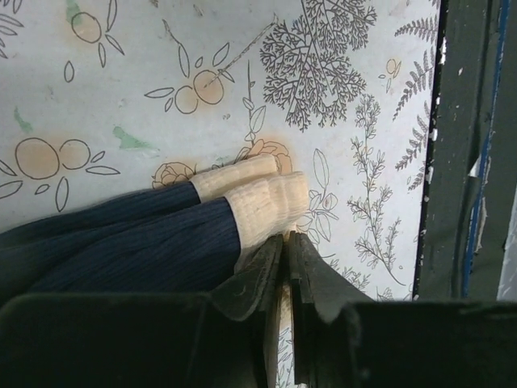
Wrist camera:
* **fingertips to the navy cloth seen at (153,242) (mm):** 57
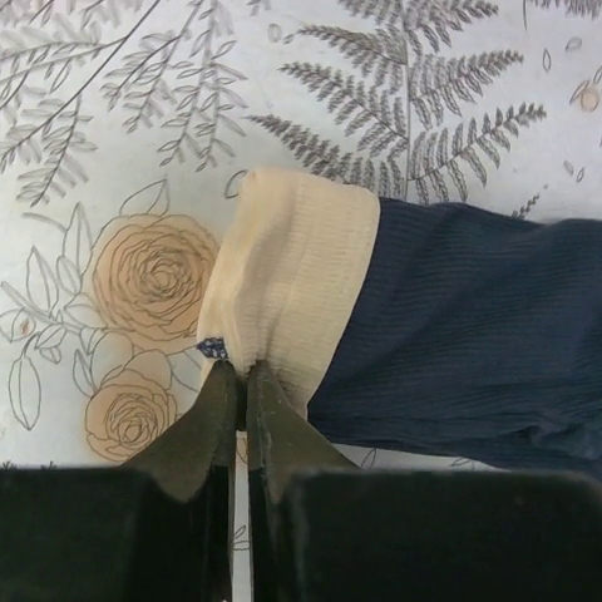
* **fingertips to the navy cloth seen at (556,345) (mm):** 97
